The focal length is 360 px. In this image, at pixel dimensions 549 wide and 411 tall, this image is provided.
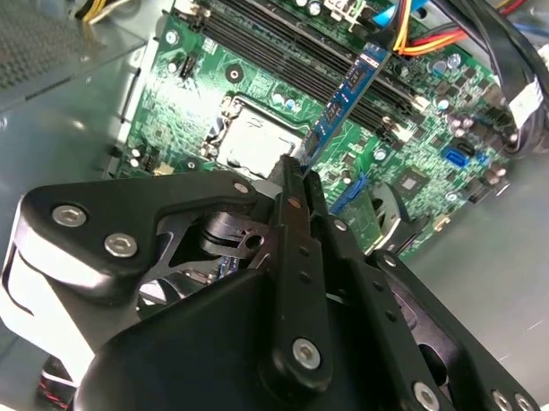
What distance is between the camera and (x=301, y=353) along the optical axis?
0.213ft

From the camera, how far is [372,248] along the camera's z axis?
207 mm

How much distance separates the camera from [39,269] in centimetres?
7.1

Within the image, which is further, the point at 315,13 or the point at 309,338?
the point at 315,13

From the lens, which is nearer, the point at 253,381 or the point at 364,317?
the point at 253,381

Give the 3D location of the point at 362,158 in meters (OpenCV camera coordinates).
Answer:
(0.063, -0.033, 0.256)

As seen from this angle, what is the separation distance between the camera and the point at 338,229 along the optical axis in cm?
12.5

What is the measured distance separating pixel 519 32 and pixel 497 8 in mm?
15

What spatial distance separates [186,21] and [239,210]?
151 millimetres

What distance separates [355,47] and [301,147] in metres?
0.087

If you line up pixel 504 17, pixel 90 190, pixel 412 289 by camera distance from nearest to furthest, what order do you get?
pixel 90 190 → pixel 412 289 → pixel 504 17

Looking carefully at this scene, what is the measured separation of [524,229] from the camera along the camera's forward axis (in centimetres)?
22.1

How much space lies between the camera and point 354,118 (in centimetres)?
23.6

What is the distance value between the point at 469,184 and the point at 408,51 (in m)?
0.121

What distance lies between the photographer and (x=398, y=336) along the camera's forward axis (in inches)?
3.15

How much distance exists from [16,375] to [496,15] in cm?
29.0

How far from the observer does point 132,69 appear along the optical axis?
226 millimetres

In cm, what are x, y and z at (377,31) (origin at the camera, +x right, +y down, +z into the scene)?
(5.6, -9.4, 19.1)

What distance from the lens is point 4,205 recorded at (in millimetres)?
144

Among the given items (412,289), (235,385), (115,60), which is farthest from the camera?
(115,60)

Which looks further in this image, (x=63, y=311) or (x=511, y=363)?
(x=511, y=363)

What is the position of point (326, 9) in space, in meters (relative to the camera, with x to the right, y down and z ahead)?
(0.029, -0.111, 0.200)

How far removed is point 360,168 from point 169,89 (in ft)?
0.473
